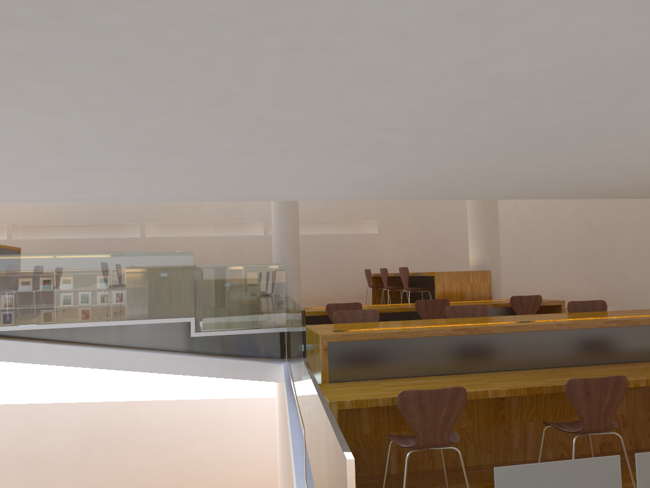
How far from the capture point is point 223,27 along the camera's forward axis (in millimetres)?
537

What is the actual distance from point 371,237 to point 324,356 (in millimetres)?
7271

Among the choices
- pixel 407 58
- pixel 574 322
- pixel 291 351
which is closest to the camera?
pixel 407 58

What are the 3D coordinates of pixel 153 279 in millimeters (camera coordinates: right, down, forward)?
(-1952, 402, 6425)

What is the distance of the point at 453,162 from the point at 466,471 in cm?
301

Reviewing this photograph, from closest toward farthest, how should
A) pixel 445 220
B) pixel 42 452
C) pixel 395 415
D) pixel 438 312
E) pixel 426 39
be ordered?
pixel 426 39, pixel 395 415, pixel 438 312, pixel 42 452, pixel 445 220

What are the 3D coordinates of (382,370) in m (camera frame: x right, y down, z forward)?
(0.38, 0.84, 3.75)

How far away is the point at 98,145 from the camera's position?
3.24 feet

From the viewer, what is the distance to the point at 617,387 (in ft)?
10.4

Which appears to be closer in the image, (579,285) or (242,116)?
(242,116)

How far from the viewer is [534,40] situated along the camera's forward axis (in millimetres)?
590

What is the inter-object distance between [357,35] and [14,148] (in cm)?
72

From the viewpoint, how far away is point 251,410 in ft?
33.6

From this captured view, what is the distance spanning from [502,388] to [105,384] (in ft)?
27.5

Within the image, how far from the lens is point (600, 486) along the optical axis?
188 cm

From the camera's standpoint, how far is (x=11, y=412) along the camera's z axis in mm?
9515

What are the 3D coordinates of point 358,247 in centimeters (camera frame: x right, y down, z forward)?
(65, 7, 1078)

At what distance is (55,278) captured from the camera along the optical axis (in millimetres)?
6157

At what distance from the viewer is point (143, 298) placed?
6.38 metres

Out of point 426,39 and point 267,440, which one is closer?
point 426,39

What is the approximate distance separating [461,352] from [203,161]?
3090mm

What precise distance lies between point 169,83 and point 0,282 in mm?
6283

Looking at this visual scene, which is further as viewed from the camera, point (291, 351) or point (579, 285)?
point (579, 285)
